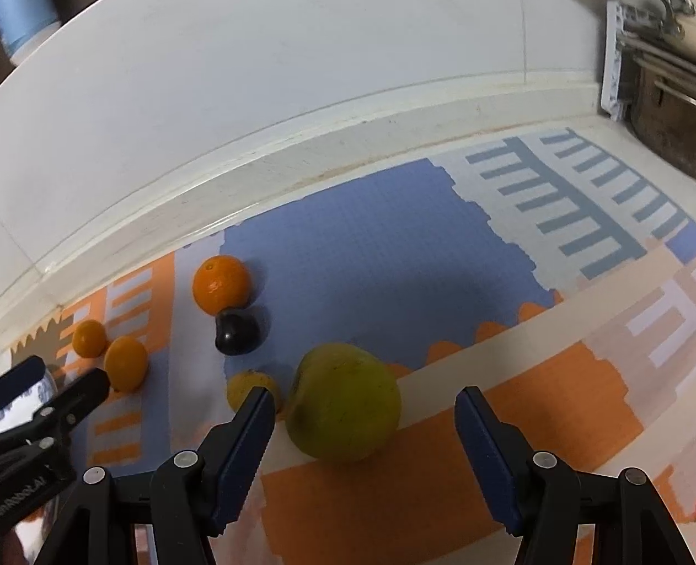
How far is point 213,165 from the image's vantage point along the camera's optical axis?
27.3 cm

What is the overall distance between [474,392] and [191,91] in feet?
0.937

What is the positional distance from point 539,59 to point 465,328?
0.329 meters

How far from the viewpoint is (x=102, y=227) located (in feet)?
0.887

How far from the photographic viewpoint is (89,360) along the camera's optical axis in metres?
0.219

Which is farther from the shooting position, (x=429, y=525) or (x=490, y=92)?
(x=490, y=92)

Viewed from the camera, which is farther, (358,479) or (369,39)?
(369,39)

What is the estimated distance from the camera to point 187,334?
0.211m

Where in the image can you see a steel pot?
[691,130]

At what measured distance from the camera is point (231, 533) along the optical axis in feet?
0.394

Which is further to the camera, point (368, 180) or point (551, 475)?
point (368, 180)

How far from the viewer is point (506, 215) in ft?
0.717

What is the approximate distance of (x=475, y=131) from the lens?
0.998 feet

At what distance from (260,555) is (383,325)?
135 mm

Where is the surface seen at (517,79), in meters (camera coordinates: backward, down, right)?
(-0.284, -0.222, 0.178)

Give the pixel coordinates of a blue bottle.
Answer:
(20, 9)

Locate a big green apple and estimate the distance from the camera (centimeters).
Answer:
(343, 400), 11.4 centimeters

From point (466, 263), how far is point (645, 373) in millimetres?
126

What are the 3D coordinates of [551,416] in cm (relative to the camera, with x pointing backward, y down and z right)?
(-12.6, 6.1, 9.2)

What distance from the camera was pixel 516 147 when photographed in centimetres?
27.1
